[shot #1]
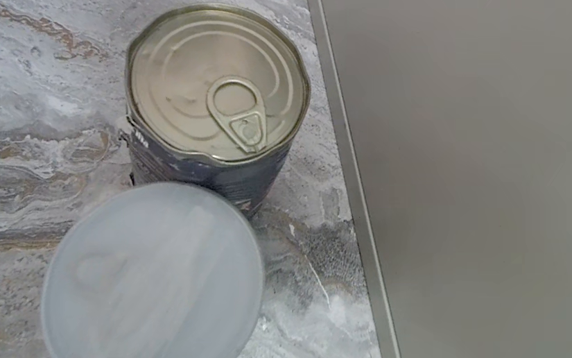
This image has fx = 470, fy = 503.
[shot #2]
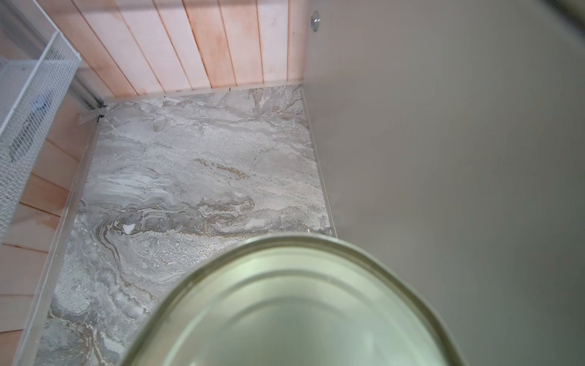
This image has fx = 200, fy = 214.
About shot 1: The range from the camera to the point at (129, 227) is 19.5cm.
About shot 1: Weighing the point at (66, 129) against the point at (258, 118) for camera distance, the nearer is the point at (258, 118).
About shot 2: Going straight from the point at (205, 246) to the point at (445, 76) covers 36.8cm.
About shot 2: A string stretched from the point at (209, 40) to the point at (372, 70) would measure 41.4cm.
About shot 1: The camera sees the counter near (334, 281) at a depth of 29.2cm.
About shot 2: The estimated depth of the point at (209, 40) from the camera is 44.8cm.
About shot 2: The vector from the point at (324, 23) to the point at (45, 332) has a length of 59.3cm.
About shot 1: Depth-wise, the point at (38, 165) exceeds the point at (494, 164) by 10.9cm.
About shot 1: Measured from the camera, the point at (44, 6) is 31.8cm away.
